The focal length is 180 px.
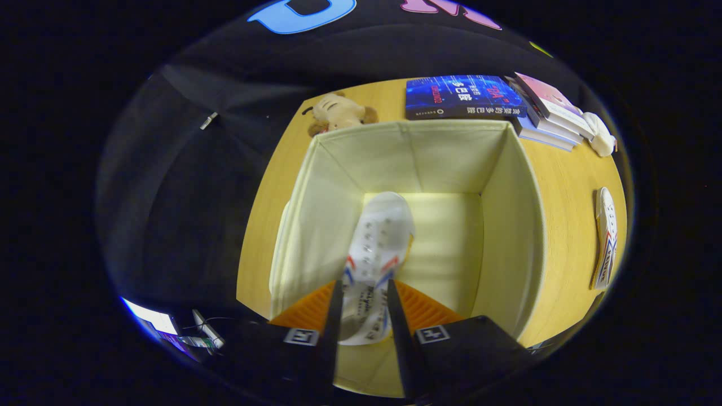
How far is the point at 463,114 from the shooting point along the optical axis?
0.296m

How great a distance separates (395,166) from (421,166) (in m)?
0.031

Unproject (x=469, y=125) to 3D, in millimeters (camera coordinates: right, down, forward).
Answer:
(88, -82, 123)

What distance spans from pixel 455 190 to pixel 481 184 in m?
0.043

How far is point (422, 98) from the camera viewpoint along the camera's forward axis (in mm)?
323

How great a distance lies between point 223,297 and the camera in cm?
53.3

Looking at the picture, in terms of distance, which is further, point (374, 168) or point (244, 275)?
point (244, 275)

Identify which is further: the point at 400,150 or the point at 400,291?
the point at 400,150

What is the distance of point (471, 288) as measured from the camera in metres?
0.207

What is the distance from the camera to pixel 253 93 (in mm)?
543

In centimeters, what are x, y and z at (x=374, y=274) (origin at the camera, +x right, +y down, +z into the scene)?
(1.2, 10.3, 24.5)

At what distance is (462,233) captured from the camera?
0.242 m

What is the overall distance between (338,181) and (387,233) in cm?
10.9

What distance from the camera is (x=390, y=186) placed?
0.927 ft

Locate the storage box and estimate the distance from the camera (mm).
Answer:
[511, 225], 134 mm

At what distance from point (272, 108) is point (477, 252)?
0.972 metres

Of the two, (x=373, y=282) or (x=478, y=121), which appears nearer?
(x=478, y=121)

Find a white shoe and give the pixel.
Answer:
(377, 237)

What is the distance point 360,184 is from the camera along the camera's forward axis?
286 mm
